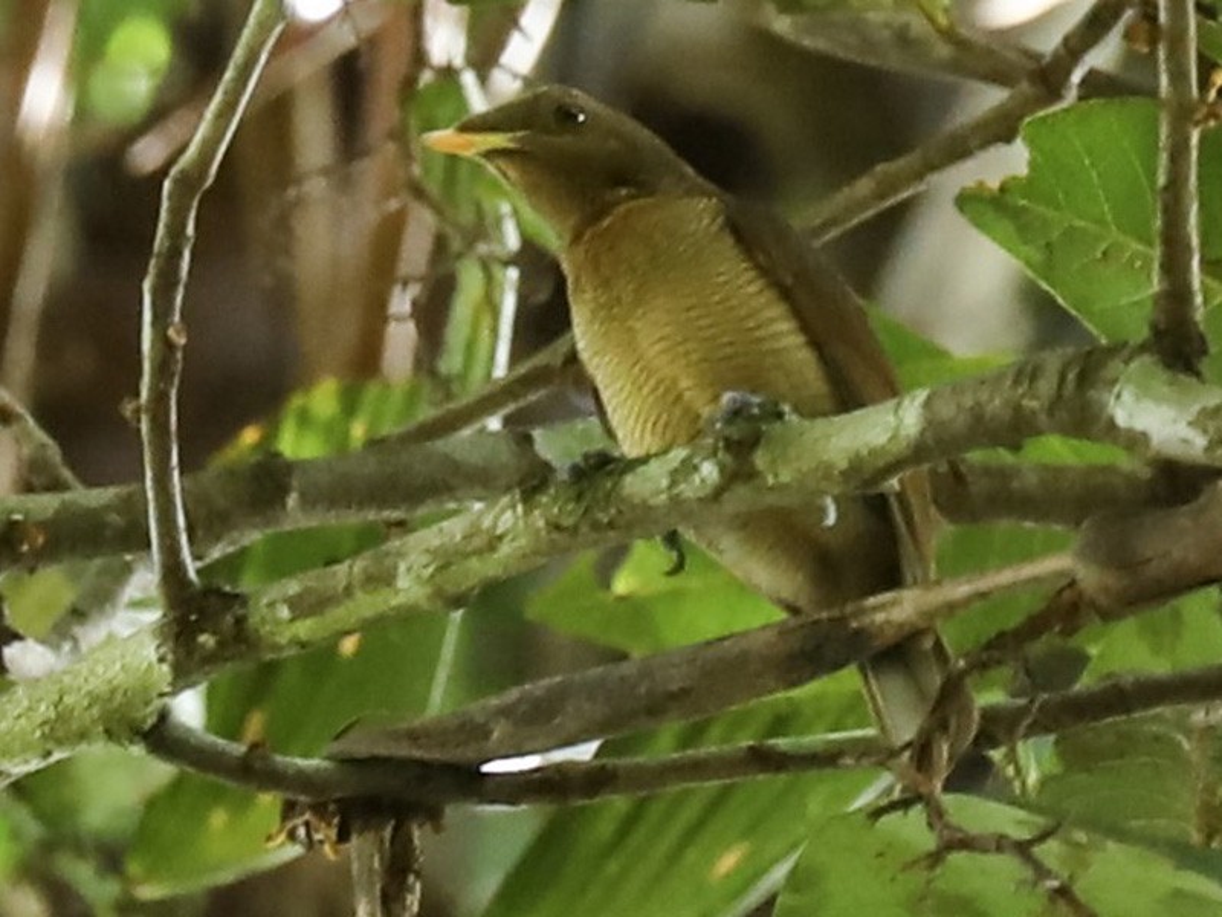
depth of the bird at column 721, row 336
A. 45 centimeters B. 64 centimeters C. 90 centimeters D. 128 centimeters
B

Could you tell me how far apart the bare twig at column 689, row 677 and the green leaf at column 298, row 679 really are?
A. 30 centimeters B. 21 centimeters C. 44 centimeters D. 14 centimeters
B

Is the green leaf at column 298, row 679 or the bare twig at column 689, row 677 the nearer one?
A. the bare twig B. the green leaf
A

Is the bird at column 721, row 336's width under 13 centimeters?
A. No B. Yes
B

